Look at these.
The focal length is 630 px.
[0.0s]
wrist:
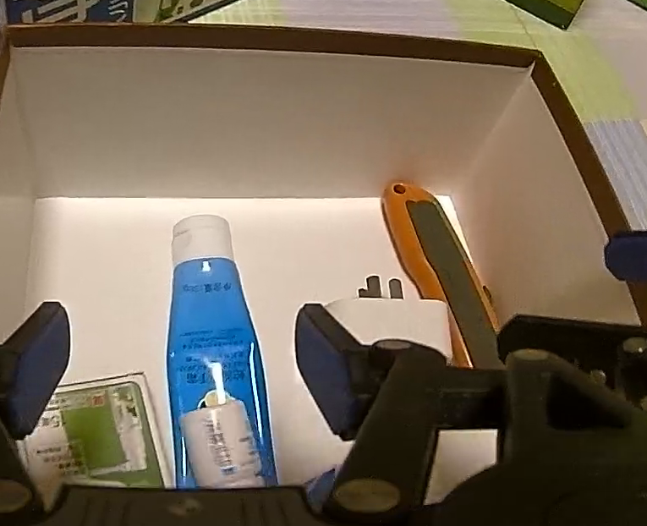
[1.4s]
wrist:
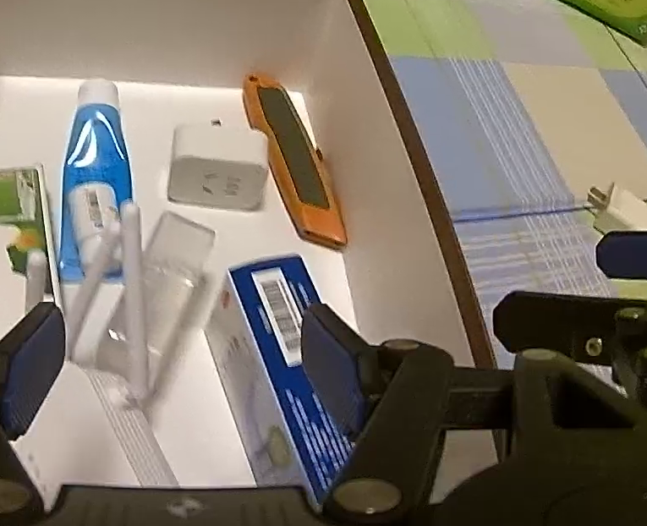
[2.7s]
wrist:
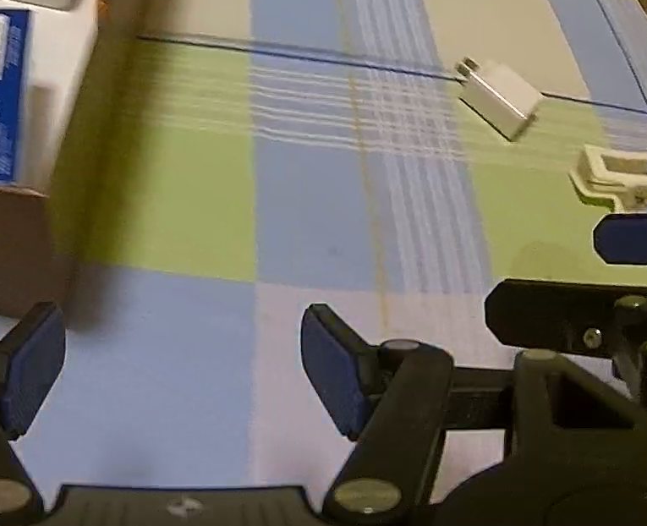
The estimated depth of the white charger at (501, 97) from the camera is 42.3 centimeters.
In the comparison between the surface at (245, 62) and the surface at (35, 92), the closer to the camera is the surface at (35, 92).
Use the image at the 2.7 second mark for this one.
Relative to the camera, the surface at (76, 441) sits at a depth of 26.2 centimeters.
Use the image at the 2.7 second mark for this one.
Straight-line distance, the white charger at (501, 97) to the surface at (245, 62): 18.1 centimeters.
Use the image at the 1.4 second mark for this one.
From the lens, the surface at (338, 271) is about 39.2 centimeters away.
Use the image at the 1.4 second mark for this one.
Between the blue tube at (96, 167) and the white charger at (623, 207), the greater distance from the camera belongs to the white charger.
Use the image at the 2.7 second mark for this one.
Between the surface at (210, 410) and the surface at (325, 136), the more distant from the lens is the surface at (325, 136).
